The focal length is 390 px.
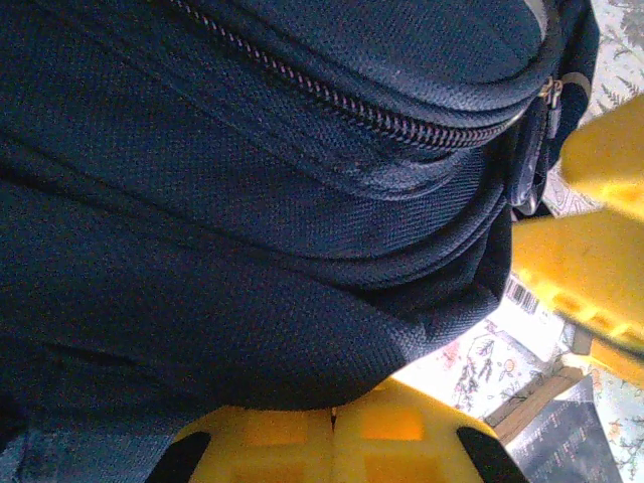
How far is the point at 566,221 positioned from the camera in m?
0.147

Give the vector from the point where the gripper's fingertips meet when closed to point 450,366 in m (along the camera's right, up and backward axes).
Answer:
(0.070, -0.038, -0.132)

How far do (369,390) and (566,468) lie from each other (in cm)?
29.1

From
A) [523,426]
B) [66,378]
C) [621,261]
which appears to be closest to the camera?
[66,378]

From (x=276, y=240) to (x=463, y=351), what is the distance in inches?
8.87

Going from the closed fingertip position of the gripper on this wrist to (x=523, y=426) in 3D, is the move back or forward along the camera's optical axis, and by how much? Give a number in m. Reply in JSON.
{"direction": "forward", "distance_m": 0.171}

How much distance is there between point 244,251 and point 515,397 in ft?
0.902

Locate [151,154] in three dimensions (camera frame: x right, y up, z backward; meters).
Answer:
(-0.035, 0.018, -0.078)

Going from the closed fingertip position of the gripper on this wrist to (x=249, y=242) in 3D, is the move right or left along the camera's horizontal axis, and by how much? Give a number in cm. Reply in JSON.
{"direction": "left", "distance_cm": 1.8}

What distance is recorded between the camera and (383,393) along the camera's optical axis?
2.96 inches

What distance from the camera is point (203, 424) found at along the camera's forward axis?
6.6 cm

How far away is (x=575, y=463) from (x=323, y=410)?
308 millimetres

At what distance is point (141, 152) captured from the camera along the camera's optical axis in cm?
7.8

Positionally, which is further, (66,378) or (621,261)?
(621,261)

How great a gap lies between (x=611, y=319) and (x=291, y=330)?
4.77 inches

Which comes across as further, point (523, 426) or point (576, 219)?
point (523, 426)

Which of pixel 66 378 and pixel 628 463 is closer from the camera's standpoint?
pixel 66 378

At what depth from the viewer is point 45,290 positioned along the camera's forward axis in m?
0.075

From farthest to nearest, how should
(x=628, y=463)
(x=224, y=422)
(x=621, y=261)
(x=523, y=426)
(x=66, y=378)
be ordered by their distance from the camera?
1. (x=628, y=463)
2. (x=523, y=426)
3. (x=621, y=261)
4. (x=66, y=378)
5. (x=224, y=422)

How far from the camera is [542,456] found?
0.270 m

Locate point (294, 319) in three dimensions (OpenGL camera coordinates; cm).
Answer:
(-0.6, -1.6, -7.9)

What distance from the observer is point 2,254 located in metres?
0.072

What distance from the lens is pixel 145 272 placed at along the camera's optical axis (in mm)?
78

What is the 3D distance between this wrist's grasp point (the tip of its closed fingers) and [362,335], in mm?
22

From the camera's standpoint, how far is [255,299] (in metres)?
0.079

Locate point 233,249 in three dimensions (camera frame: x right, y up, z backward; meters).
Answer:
(-0.019, -0.001, -0.083)

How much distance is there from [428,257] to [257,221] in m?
0.041
